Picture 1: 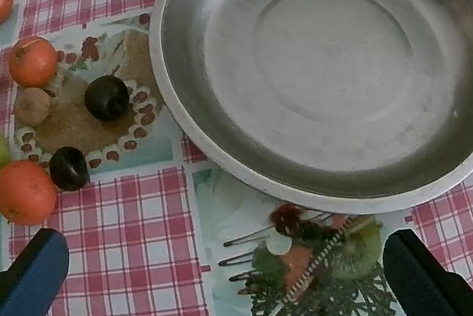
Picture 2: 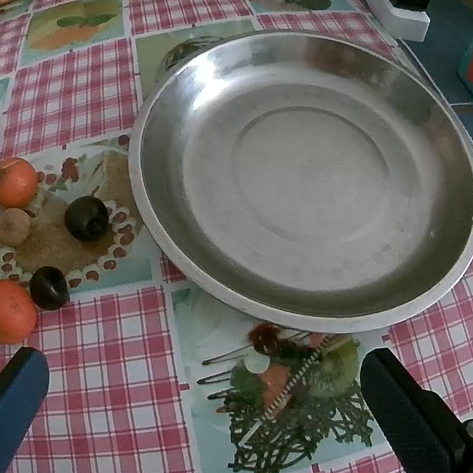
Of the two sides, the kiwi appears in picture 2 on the right.
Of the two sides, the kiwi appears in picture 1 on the right.
